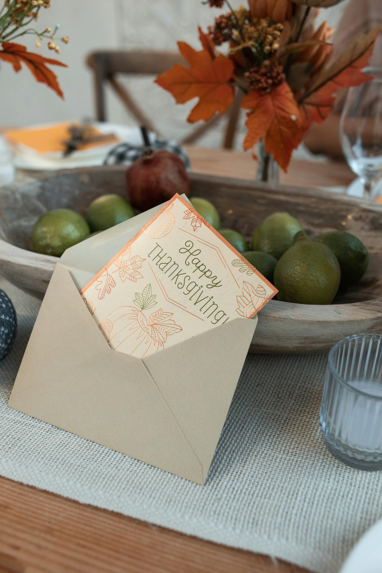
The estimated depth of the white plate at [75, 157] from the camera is 41.9 in.
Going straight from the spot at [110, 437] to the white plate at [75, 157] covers 26.1 in.
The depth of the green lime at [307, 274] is 21.8 in.
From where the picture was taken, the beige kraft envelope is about 20.6 in away.
